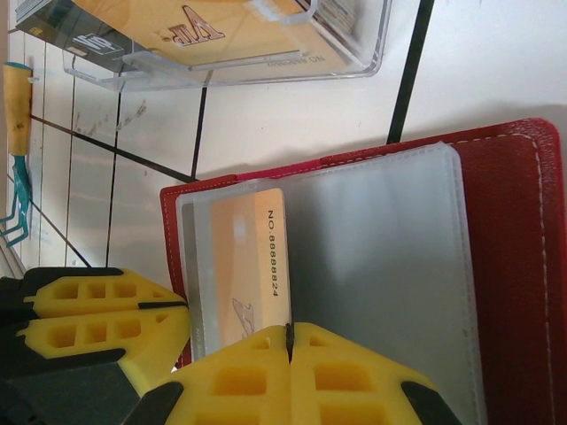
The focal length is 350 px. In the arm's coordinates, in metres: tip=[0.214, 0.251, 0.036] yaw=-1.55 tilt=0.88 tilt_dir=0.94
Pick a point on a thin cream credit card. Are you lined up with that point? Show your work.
Thin cream credit card: pixel (246, 221)
Where the gripper would land, going straight down: (336, 328)
Gap right in the image ~ -0.022 m
Gap up in the image ~ 0.033 m
Image right, in the arm's axes = (cos(yaw), sin(yaw)) = (cos(-1.55), sin(-1.55)) = (0.021, -1.000)
Image up, in the arm's axes = (-sin(yaw), cos(yaw)) = (1.000, 0.021)
Move = gap right * image right + gap up * image up = -0.022 * (0.021, -1.000) + 0.033 * (1.000, 0.021) = (0.033, 0.023) m
New position = tip + move = (0.214, 0.251) + (0.033, 0.023) = (0.247, 0.274) m
Length of the move = sqrt(0.033**2 + 0.023**2) = 0.040 m
Lined up (within 0.02 m)? 0.040 >= 0.02, so no
